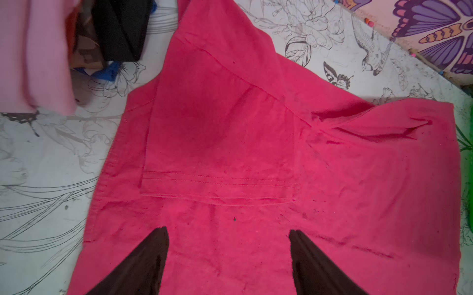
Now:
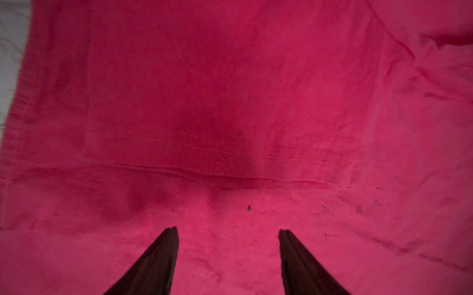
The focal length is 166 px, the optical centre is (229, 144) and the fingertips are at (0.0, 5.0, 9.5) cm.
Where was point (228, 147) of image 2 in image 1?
[220, 181]
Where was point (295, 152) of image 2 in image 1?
[257, 181]
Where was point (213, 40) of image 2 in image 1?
[209, 127]
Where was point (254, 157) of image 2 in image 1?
[234, 185]
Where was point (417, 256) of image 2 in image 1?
[351, 247]
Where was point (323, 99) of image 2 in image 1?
[269, 150]
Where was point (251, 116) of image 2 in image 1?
[231, 163]
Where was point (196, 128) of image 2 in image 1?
[202, 172]
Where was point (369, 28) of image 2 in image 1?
[285, 114]
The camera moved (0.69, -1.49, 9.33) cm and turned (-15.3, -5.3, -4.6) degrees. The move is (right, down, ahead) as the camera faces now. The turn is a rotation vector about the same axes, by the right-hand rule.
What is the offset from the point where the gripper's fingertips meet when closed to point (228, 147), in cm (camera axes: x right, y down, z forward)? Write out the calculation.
In image 1: (220, 181)
Lens distortion: small, but non-square pixels can throw off triangulation
Depth by eye ≈ 11.7 cm
Right of the camera = (x − centre x) × depth ÷ focal length = (228 − 229) × 11.7 ÷ 166 = -0.1 cm
Down from the camera = (y − centre y) × depth ÷ focal length = (147 − 144) × 11.7 ÷ 166 = 0.2 cm
From the fingertips = (right, down, depth) − fingertips = (-0.1, 0.2, 11.7) − (0.0, 5.0, 9.5) = (-0.1, -4.8, 2.2) cm
If I closed now, would that point be between the fingertips? no
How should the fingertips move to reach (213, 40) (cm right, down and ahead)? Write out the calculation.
In image 1: (209, 127)
Lens distortion: small, but non-square pixels can throw off triangulation
Depth by eye ≈ 10.6 cm
Right of the camera ≈ -1.0 cm
Down from the camera ≈ -6.3 cm
From the fingertips = (right, down, depth) − fingertips = (-1.0, -6.3, 10.6) − (0.0, 5.0, 9.5) = (-1.0, -11.3, 1.1) cm
If I closed now, would that point be between the fingertips? no
